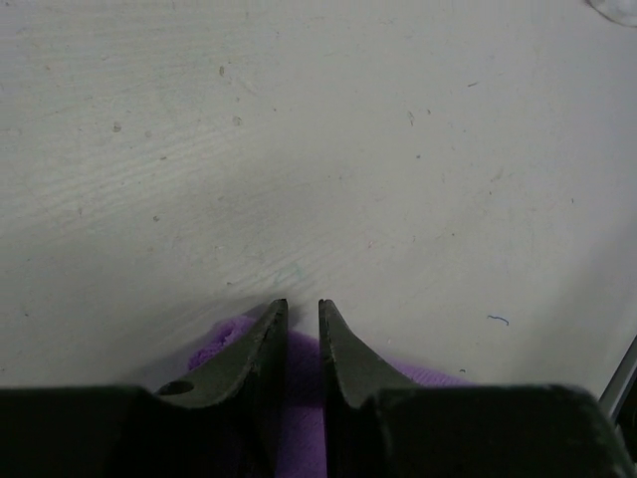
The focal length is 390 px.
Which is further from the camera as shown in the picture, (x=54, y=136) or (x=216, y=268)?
(x=216, y=268)

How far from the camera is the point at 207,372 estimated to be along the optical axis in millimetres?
82

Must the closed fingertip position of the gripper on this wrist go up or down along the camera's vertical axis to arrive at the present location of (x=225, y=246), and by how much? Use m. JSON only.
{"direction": "up", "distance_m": 0.023}

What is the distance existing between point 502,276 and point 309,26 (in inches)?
7.16

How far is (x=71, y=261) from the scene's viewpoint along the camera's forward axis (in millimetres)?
115

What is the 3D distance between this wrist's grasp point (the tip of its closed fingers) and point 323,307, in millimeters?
16

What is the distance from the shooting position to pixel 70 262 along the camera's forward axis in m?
0.12

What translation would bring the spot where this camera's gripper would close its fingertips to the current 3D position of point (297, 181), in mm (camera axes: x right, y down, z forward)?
(-3, -49, 13)

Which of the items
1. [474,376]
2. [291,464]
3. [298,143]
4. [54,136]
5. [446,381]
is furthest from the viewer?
[474,376]

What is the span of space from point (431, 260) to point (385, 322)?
0.146ft

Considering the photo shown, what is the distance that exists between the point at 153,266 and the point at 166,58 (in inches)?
2.82

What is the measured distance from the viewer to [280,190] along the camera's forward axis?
0.16m

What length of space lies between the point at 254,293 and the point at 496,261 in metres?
0.16

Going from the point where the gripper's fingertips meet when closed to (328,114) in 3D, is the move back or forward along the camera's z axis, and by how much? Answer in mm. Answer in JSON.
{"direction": "forward", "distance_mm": 23}

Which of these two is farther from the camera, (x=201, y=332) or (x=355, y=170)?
(x=355, y=170)

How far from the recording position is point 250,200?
14.9 cm

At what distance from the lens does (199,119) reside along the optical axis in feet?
0.46

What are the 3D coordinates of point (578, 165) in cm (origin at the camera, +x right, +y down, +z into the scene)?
(20.7, -6.2, 31.3)

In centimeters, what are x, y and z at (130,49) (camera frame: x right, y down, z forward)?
(-6.4, -6.4, 12.6)

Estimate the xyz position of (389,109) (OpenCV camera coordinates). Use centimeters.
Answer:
(3.2, -6.6, 19.3)

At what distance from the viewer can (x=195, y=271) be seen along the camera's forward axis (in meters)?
0.14

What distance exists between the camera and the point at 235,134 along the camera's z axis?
146 millimetres

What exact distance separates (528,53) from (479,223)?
0.14m

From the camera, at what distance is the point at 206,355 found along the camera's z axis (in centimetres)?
13.5

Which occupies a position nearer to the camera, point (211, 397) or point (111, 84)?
point (211, 397)

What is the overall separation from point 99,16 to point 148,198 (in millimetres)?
59

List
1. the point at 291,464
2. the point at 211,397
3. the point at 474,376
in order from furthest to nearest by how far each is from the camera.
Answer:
the point at 474,376 > the point at 291,464 > the point at 211,397
